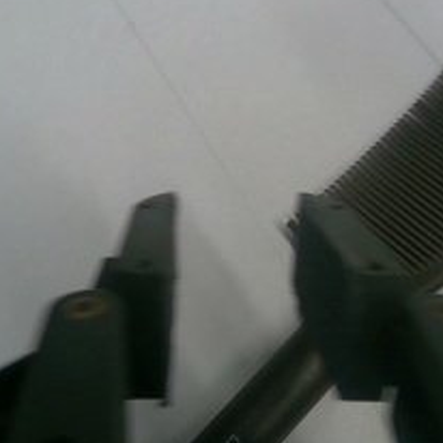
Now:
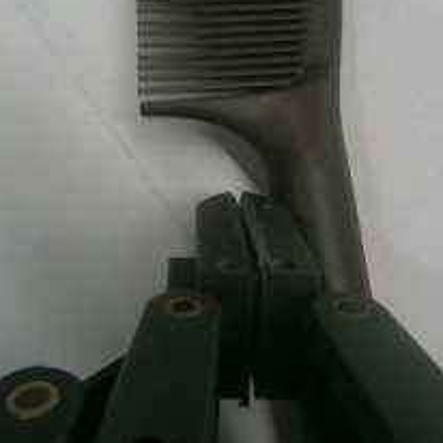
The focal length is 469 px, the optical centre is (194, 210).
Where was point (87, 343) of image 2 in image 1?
out of view
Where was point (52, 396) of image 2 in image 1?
on the gripper
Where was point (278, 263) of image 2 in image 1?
on the gripper
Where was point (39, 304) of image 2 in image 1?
out of view
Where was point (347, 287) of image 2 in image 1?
on the gripper
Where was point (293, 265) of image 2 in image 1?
on the gripper
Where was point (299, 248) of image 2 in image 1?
on the gripper
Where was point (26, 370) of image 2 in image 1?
on the gripper
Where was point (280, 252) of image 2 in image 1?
on the gripper
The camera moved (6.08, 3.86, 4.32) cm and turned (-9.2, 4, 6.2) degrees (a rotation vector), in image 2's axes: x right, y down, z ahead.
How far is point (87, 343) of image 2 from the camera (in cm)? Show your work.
Match in image 1: out of view, so can't triangulate
Depth by eye ≈ 11.4 cm
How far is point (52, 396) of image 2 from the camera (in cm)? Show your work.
Match in image 1: it moves with the camera, so can't triangulate
Depth by eye ≈ 5.6 cm
